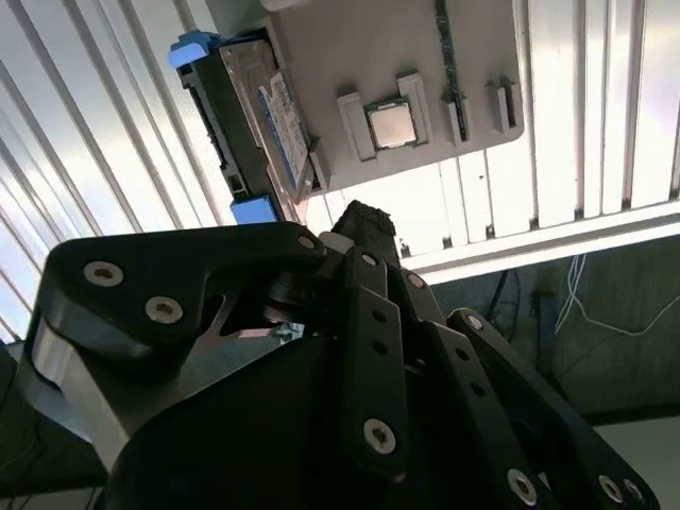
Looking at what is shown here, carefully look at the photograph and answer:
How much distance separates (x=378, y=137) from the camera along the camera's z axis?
0.335 metres

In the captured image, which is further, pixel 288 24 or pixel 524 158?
pixel 524 158

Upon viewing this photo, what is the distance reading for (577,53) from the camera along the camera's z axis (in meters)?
0.315

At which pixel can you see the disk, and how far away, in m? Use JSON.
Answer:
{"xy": [247, 112], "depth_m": 0.193}

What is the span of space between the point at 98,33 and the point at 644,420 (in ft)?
6.986

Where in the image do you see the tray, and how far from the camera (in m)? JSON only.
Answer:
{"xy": [383, 44], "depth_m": 0.308}

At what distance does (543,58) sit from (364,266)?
0.944ft

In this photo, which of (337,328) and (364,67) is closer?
(337,328)

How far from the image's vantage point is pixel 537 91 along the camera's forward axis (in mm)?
329

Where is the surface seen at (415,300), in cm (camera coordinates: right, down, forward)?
(2.2, 1.4, 12.1)

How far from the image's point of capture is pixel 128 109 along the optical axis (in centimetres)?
34.3

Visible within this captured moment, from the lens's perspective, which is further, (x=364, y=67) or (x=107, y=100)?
(x=107, y=100)

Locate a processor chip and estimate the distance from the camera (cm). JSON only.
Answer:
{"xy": [392, 126], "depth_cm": 32.8}

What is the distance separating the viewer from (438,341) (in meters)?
0.099

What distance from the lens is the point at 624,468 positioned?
89 millimetres

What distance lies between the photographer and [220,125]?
19.4 cm

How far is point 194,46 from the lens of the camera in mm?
169

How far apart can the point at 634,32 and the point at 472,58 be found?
0.395ft

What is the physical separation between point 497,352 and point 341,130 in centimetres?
26.1

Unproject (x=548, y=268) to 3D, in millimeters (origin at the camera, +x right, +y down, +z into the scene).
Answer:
(684, 53, 1361)
